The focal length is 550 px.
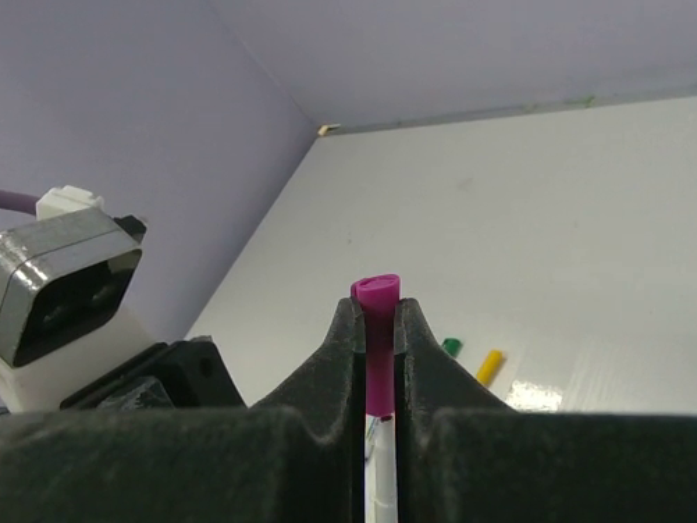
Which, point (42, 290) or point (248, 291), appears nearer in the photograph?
point (42, 290)

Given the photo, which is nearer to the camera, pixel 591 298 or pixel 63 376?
pixel 63 376

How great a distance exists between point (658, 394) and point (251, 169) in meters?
0.721

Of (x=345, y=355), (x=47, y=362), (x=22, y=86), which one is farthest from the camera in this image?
(x=22, y=86)

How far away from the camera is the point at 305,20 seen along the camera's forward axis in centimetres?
78.9

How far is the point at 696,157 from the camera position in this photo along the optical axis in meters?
0.494

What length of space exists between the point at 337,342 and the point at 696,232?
1.508 ft

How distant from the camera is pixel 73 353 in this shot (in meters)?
0.194

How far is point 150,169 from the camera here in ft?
2.700

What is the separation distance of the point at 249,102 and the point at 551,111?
0.498 metres

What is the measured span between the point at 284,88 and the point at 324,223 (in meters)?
0.304

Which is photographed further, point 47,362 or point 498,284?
point 498,284

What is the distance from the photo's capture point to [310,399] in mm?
82

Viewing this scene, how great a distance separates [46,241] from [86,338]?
0.043 m

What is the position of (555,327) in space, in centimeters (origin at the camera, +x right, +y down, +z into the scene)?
(18.7, 6.0, 48.2)

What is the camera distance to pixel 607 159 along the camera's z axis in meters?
0.558

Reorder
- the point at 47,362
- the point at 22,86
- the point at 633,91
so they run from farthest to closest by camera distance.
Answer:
the point at 22,86 > the point at 633,91 > the point at 47,362

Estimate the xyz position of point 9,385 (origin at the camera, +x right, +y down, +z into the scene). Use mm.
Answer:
(-107, 39, 180)

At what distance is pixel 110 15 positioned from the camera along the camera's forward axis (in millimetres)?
761

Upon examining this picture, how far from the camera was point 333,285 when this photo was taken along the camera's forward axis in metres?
0.706

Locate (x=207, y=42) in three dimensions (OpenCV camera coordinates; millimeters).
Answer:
(-219, -343, 861)

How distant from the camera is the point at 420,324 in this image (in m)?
0.120

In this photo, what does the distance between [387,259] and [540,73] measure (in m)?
0.300
